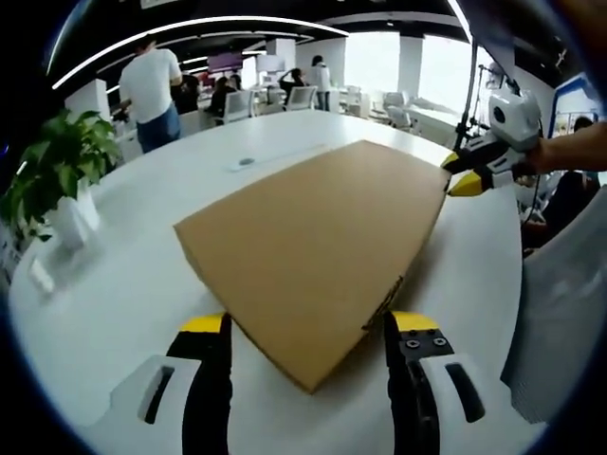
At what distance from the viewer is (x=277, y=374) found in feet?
0.445

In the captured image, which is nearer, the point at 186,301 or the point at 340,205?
the point at 340,205

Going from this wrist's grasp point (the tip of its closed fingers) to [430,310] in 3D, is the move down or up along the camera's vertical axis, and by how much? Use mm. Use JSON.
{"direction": "down", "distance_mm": 39}

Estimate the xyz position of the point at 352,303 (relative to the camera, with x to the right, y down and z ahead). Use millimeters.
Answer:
(21, 39, 95)

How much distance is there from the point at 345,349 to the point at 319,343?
13 millimetres

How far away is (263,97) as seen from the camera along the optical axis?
339.2 centimetres

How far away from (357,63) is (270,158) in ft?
18.512

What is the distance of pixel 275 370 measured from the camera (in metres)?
0.139

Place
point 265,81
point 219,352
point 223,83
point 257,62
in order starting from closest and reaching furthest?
point 219,352 → point 223,83 → point 257,62 → point 265,81

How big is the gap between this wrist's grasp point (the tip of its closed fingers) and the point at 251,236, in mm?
57

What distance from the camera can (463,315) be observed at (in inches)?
6.43

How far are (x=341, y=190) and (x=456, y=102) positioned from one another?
4.920m

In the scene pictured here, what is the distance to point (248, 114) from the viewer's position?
2.381 metres

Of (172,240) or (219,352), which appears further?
(172,240)

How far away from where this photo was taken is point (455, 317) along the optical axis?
0.536 feet

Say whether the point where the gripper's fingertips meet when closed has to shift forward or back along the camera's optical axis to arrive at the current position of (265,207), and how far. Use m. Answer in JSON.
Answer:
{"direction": "forward", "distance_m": 0.024}

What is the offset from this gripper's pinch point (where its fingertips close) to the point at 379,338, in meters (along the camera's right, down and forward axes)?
(0.067, 0.054, 0.034)

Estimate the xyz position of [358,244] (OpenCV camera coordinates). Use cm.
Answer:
(3.0, 1.1, 12.4)

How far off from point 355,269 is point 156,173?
2.003 feet

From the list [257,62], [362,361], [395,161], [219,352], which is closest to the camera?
[219,352]

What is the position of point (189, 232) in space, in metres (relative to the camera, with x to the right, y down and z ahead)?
(-0.090, 0.004, 0.130)

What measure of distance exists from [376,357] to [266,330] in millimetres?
121

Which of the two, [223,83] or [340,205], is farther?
[223,83]

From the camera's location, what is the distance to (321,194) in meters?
0.160

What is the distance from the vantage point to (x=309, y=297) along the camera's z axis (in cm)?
9.8

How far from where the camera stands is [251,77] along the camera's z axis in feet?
13.008

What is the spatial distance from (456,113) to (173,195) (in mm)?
4903
